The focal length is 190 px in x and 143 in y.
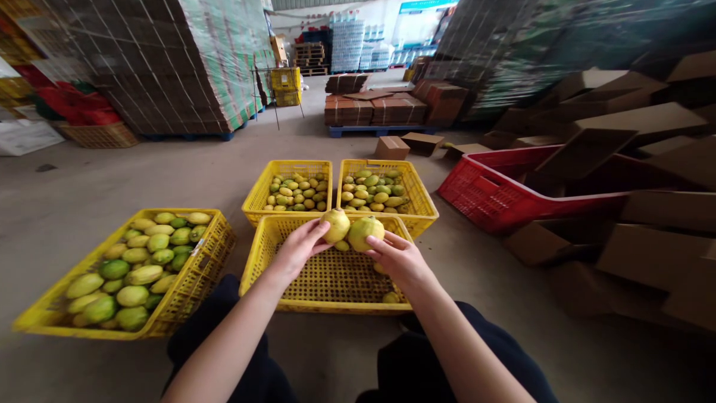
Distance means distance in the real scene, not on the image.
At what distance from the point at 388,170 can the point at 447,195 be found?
421 mm

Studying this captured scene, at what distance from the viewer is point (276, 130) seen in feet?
6.020

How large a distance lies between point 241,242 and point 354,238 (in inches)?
30.09

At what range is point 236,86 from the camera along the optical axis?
1.482m

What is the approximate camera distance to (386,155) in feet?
4.597

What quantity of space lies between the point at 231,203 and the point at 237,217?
0.178 metres

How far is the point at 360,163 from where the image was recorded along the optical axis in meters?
1.059

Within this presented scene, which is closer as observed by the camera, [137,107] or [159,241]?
[159,241]

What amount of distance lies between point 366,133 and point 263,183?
4.646 feet

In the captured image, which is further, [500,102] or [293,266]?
[500,102]

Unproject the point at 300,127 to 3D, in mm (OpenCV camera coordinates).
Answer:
(-619, -1078, 1953)

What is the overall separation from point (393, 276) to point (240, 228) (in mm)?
852

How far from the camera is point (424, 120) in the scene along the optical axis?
6.200 ft

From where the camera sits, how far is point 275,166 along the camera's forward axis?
0.957m

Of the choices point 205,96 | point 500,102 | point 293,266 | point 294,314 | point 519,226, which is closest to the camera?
point 293,266

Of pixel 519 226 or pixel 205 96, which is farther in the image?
pixel 205 96

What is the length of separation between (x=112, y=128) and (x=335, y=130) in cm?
215.8

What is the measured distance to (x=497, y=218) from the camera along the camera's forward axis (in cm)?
111.4

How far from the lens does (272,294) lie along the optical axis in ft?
0.777

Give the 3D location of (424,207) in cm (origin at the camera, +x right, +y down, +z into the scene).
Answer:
(24.7, 2.9, 87.9)

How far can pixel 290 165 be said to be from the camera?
3.254ft

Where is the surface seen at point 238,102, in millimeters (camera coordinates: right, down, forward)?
(-1140, -1296, 1560)

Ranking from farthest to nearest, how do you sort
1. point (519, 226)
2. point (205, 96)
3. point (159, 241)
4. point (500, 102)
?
point (500, 102), point (205, 96), point (519, 226), point (159, 241)
